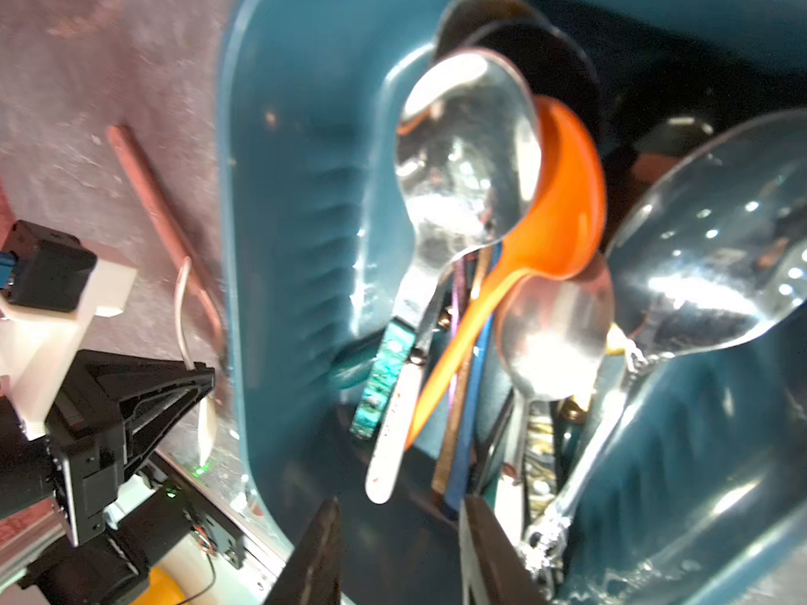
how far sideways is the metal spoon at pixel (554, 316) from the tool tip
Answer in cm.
Right by 4 centimeters.

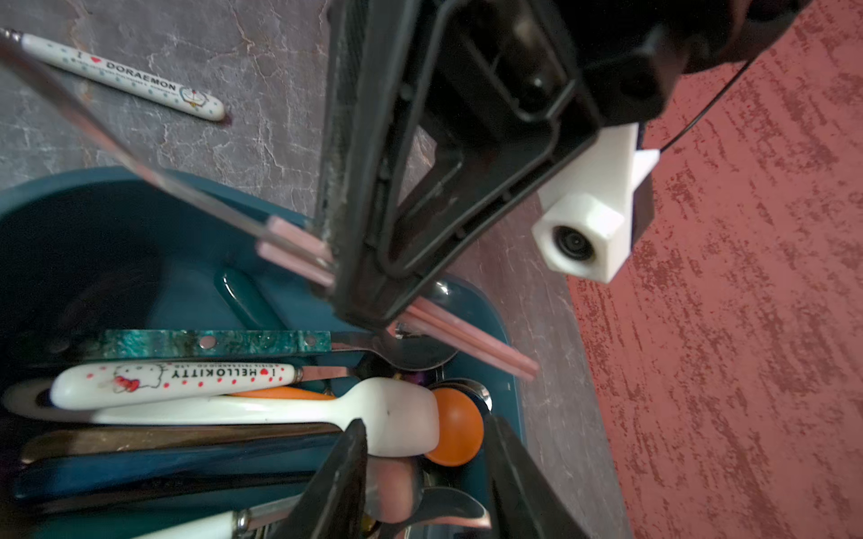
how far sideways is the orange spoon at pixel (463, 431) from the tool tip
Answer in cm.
Right by 2 centimeters.

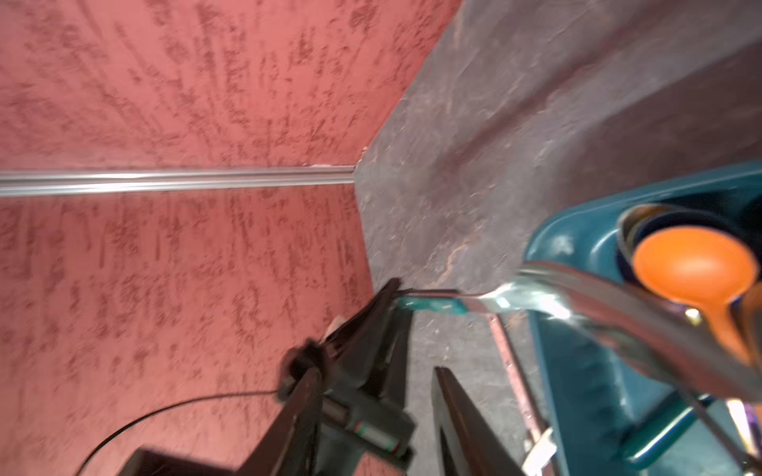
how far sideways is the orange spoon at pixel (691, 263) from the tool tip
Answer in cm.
Right by 16 centimeters.

